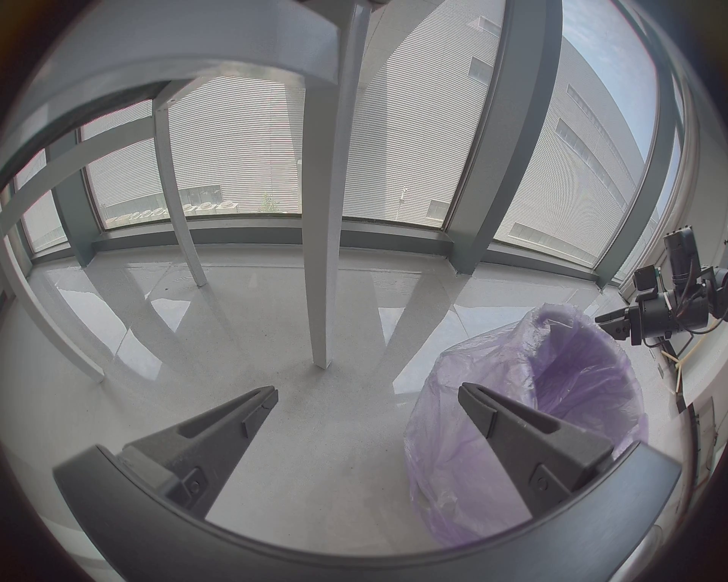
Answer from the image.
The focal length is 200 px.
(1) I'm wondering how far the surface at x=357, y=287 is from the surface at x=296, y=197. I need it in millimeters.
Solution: I get 334 millimeters.
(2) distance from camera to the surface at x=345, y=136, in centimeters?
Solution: It's about 10.6 centimeters away.
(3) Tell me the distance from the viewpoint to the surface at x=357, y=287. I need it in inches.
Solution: About 18.7 inches.
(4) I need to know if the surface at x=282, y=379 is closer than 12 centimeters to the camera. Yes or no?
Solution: No
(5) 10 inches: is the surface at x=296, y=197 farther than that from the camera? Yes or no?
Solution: Yes
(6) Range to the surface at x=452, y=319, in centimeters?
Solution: Approximately 45.0 centimeters.
